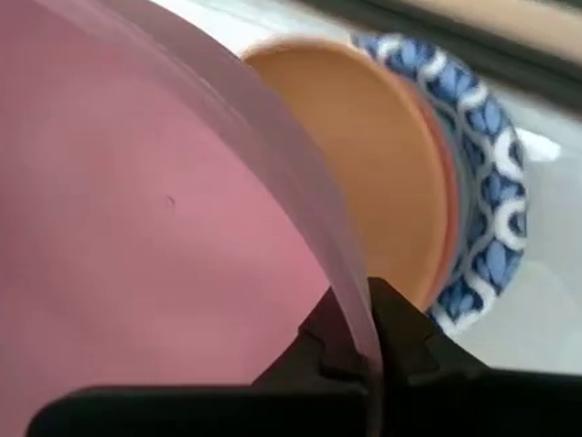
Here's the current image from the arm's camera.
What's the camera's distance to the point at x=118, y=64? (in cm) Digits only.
11.1
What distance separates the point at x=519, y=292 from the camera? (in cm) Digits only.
24.3
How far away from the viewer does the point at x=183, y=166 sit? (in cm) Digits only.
12.8
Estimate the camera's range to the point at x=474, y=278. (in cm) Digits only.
20.5
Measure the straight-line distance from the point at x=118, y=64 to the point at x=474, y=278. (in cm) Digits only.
17.7
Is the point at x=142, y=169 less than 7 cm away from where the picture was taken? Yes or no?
No
